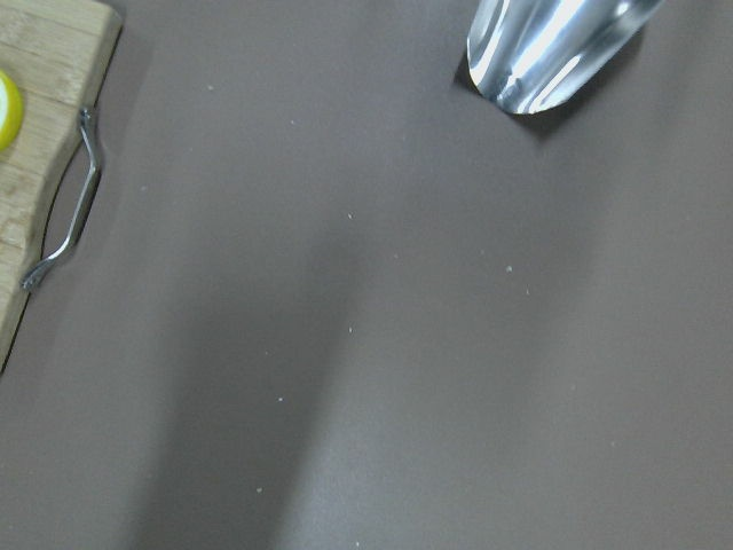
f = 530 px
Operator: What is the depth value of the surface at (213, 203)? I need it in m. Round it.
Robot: Approx. 0.33 metres.
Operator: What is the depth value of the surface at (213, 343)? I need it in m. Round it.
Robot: Approx. 0.33 metres.
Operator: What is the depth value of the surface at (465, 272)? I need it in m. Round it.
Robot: Approx. 0.33 metres.
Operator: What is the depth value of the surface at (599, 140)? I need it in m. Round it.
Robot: Approx. 0.33 metres.
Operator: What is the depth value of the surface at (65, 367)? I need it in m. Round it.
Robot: Approx. 0.33 metres.
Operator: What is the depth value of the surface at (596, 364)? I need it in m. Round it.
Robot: Approx. 0.32 metres.
